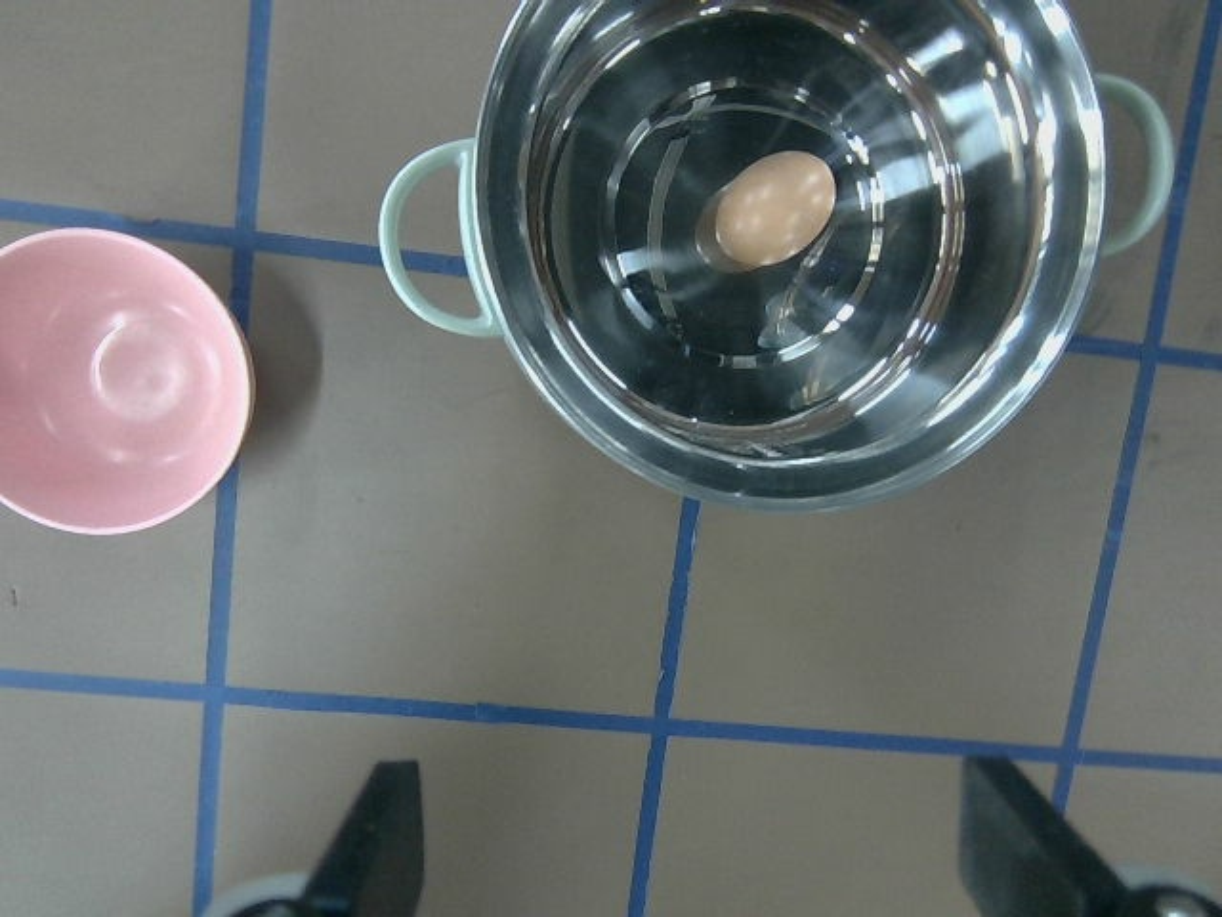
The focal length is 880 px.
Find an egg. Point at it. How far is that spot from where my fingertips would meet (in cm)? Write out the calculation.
Where the fingertips would meet: at (684, 778), depth ~ 16.0 cm
Egg: at (774, 209), depth ~ 37.3 cm
Forward = object depth - fingertip depth = 37.3 - 16.0 = 21.3 cm
Right of the fingertips ~ 5.4 cm
Down from the fingertips ~ -16.3 cm
Total distance = sqrt(forward**2 + right**2 + down**2) = sqrt(21.3**2 + 5.4**2 + (-16.3)**2) = 27.4 cm
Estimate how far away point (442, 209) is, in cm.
43.6
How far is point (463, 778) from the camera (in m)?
0.479
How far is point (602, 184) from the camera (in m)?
0.394
